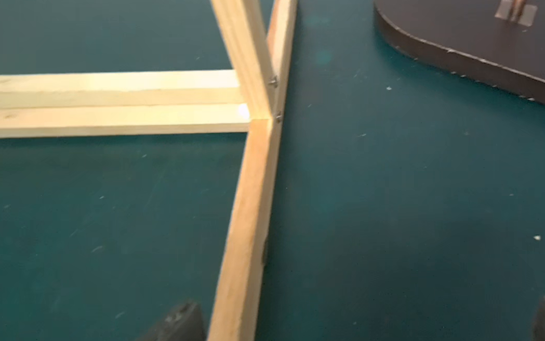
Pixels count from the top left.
**What depth does the camera see point (240, 269) at, in inches? Tell me briefly.**
About 6.4 inches.

**Looking at this photo, would you say the stand at (528, 38) is nearer to the camera than point (244, 230)? (Y/N)**
N

**Could you tell me how far apart point (9, 101) and the stand at (528, 38) really are, in inches? Tell me briefly.**
My estimate is 13.6 inches.

**Depth reading at point (9, 101), in inches? Tell me briefly.**
10.3 inches from the camera.

**How far does the camera sit from point (247, 285), in inches? Tell me briefly.**
Roughly 6.3 inches.

**What's the spatial distance between point (540, 188) and point (244, 230), in inches? Tell me briefly.**
~6.5 inches

**Point (247, 285) to point (441, 245), how far, in inches? Tell me briefly.**
It's about 3.8 inches.

